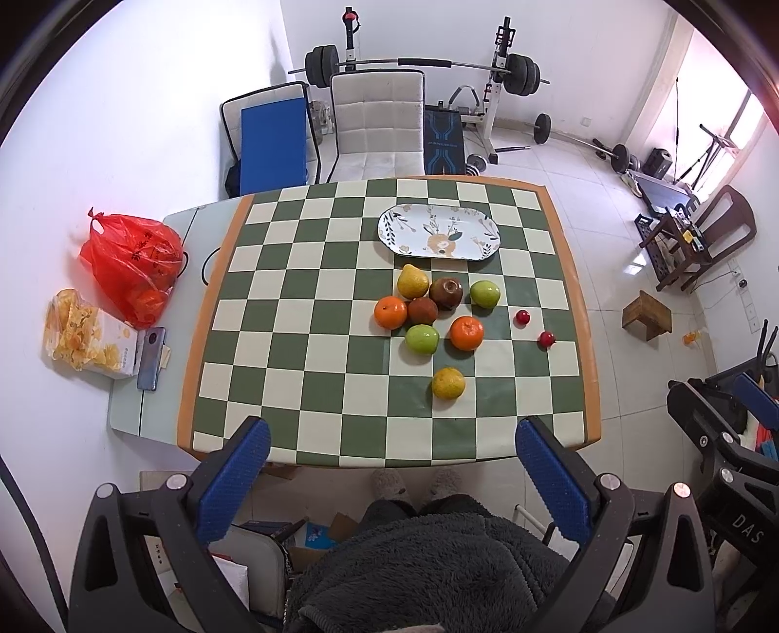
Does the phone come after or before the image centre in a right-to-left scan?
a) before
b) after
b) after
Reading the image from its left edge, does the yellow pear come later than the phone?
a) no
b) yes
b) yes
